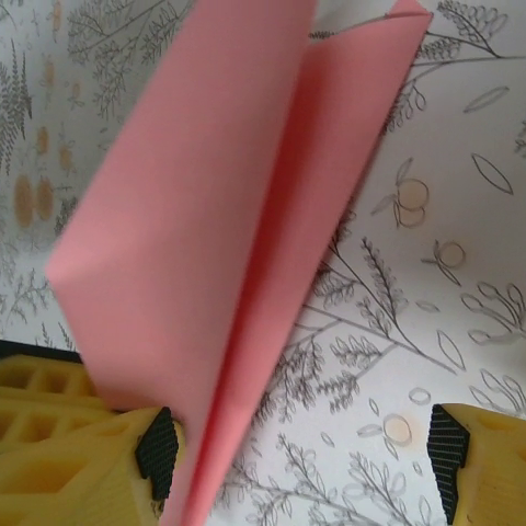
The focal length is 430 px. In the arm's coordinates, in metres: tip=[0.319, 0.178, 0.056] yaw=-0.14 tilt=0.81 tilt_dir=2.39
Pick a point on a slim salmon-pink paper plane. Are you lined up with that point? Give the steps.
Slim salmon-pink paper plane: at (181, 269)
Where the gripper would land, going straight down: (398, 379)
Offset right in the picture ~ -0.034 m
Offset up in the picture ~ 0.035 m
Picture right, in the arm's axes = (cos(yaw), sin(yaw)) = (cos(-0.14), sin(-0.14)) = (0.990, -0.140)
Picture up, in the arm's axes = (-sin(yaw), cos(yaw)) = (0.140, 0.990)
Move = offset right * picture right + offset up * picture up = -0.034 * (0.990, -0.140) + 0.035 * (0.140, 0.990) = (-0.029, 0.039) m
New position = tip + move = (0.319, 0.178) + (-0.029, 0.039) = (0.290, 0.217) m
Distance to move = sqrt((-0.029)**2 + 0.039**2) = 0.049 m
Lined up (within 0.02 m)? 0.049 >= 0.02, so no
